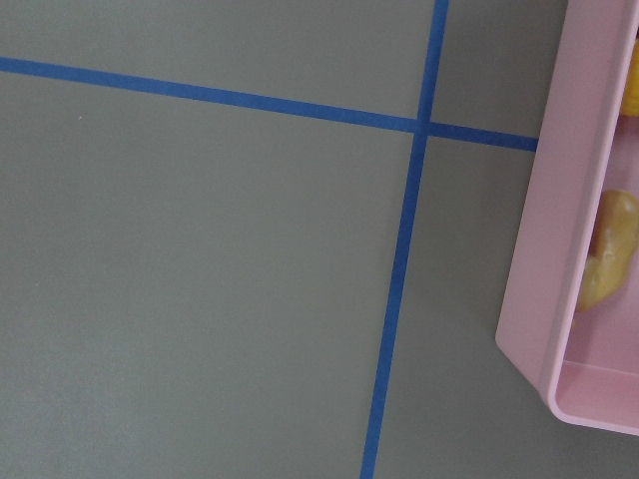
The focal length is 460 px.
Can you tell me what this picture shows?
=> A grey surface with blue lines is seen from above, with part of a pink container holding yellowish items at the right edge.
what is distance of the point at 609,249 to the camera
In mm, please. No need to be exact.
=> 312
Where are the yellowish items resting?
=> Inside the pink container
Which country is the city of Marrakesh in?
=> Marrakesh is in Morocco.
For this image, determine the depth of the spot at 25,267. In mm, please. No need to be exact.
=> 343
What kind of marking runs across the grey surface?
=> Crossing straight blue lines
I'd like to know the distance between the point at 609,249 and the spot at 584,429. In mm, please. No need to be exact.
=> 143
